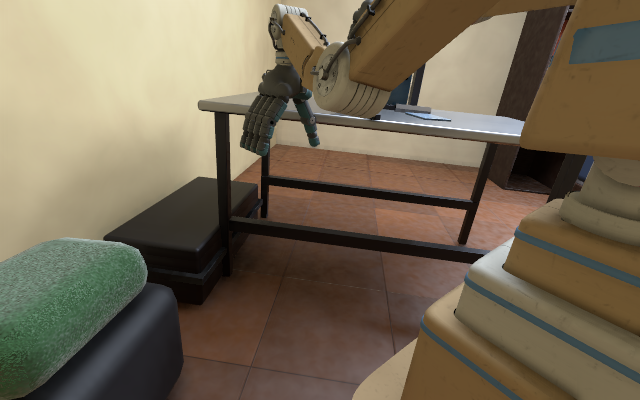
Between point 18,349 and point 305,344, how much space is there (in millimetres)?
743

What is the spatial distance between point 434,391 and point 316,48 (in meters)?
0.631

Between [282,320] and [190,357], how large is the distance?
1.032 ft

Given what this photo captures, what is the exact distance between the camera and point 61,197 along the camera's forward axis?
0.930 meters

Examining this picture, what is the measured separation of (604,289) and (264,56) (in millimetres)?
2922

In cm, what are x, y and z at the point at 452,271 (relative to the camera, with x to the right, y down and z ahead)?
(65.3, 35.2, 148.2)

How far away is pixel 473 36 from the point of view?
3032mm

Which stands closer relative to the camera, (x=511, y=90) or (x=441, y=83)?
(x=511, y=90)

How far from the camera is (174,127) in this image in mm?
1486

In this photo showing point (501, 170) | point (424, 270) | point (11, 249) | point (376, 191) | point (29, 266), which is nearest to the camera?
point (29, 266)

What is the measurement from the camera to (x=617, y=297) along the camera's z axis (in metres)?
0.374

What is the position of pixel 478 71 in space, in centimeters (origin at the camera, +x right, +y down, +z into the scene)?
(165.6, -134.2, 314.4)

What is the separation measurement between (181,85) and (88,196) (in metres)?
0.737

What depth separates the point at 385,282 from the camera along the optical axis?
4.438ft

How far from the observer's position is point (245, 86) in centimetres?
238.6

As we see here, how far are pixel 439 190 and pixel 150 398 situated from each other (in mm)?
2451

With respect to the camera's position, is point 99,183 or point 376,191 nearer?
point 99,183

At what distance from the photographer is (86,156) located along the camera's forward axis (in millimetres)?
1001

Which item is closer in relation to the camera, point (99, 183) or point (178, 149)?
point (99, 183)

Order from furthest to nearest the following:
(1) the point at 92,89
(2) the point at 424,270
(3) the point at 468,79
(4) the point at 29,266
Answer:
1. (3) the point at 468,79
2. (2) the point at 424,270
3. (1) the point at 92,89
4. (4) the point at 29,266

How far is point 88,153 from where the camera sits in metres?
1.008

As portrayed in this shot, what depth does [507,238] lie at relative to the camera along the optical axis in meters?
1.874

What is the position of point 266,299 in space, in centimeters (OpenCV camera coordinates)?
(-21.0, 39.1, 118.3)
